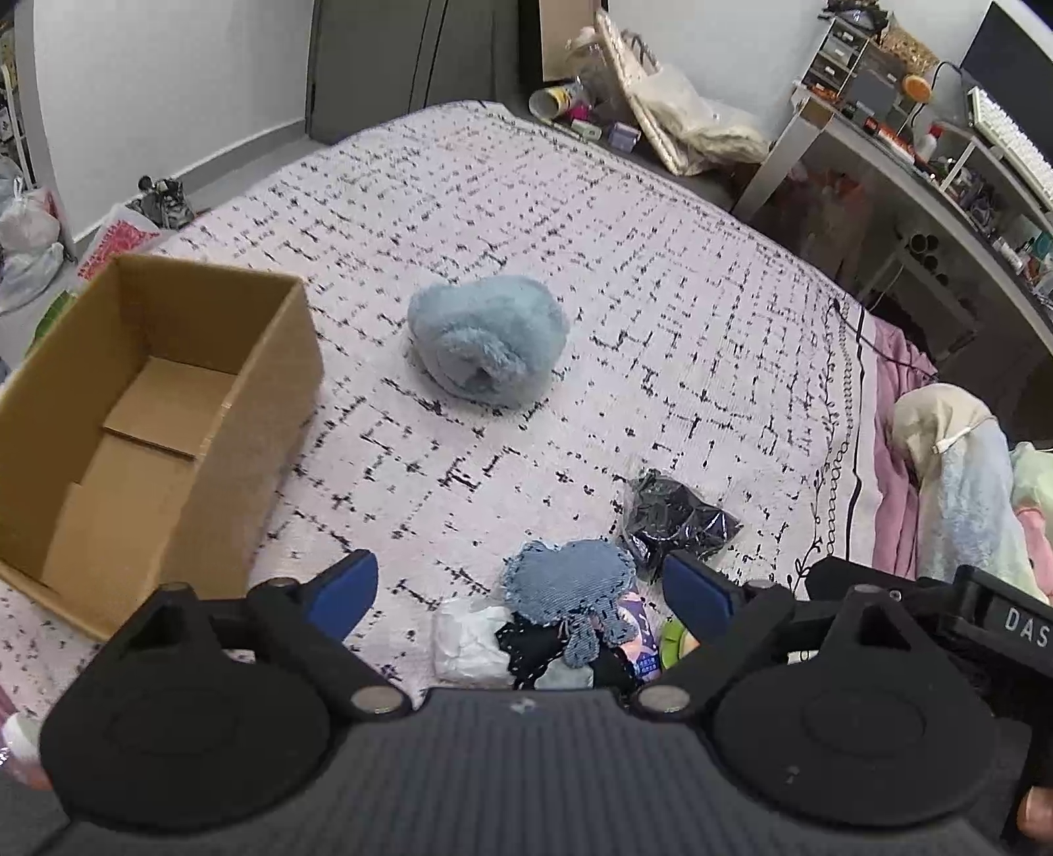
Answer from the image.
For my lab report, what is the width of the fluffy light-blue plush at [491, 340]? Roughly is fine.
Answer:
The real width of the fluffy light-blue plush at [491, 340] is roughly 9 centimeters.
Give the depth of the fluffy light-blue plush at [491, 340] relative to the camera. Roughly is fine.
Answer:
The range from the camera to the fluffy light-blue plush at [491, 340] is 27 centimeters.
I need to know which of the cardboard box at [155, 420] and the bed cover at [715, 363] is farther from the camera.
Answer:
Looking at the cardboard box at [155, 420] and the bed cover at [715, 363], the one further back is the bed cover.
